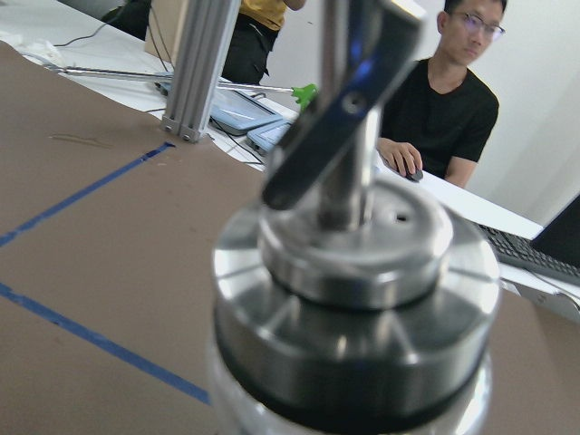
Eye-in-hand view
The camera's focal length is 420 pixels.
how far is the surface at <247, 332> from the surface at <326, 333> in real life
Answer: Straight line: 2.3 cm.
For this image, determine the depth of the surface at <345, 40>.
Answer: Looks like 10.3 cm.
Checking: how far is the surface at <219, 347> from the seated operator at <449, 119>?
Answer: I get 145.5 cm.
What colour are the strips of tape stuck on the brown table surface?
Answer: The strips of tape are blue.
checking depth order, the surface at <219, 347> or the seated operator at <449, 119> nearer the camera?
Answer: The closer one is the surface at <219, 347>.
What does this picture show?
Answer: A shiny metal-topped object fills the foreground over a brown surface marked with blue tape, with a man in glasses using a computer mouse and another person partly visible behind.
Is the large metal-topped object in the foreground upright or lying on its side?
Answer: It is upright.
